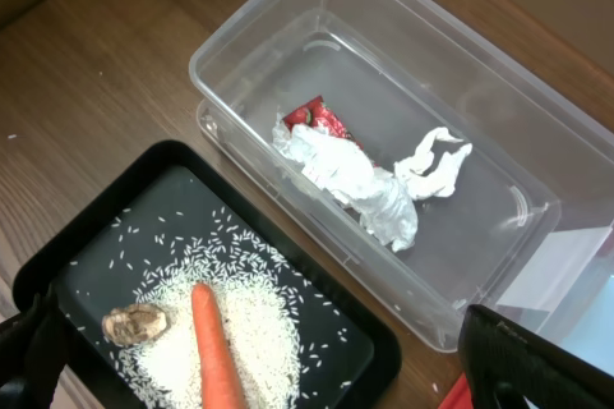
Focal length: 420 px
Input: side-to-side offset of the carrot at (x=215, y=385) from fingertips
(in m) Tell me briefly.
Output: Approximately 0.036 m to the left.
Input: Give me the fingertip distance to the black tray at (x=169, y=184). (in m) Tell me briefly.
Output: Around 0.310 m to the black tray at (x=169, y=184).
Input: Ignoring left-right and up-down, how far ahead of the fingers along the approach axis is the red wrapper at (x=314, y=115)? (in m) Tell me briefly.
Output: Something like 0.309 m.
Input: In this wrist-cam shot, is the red wrapper at (x=314, y=115) on the left or the right side of the fingers? Tell me briefly.
Output: Right, no doubt.
Input: Please tell me how far I should go up or down in the tool frame to center on the carrot at (x=215, y=385). (in m) Tell me briefly.
Output: Just 0.207 m down.
